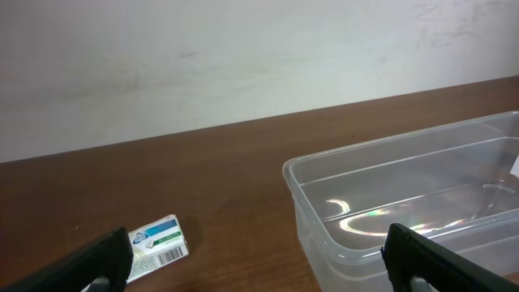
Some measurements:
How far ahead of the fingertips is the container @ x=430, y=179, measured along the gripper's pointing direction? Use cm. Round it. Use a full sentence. The axial distance from the jaws to the container @ x=430, y=179 is 21 cm.
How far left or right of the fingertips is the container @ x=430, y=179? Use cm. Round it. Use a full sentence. The sideways correction needed to align the end effector with the container @ x=430, y=179 is 22 cm right.
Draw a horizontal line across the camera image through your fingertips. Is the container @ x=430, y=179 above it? Yes.
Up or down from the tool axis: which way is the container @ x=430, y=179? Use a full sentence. To aim directly at the container @ x=430, y=179, the end effector must shift, in its own frame, down.
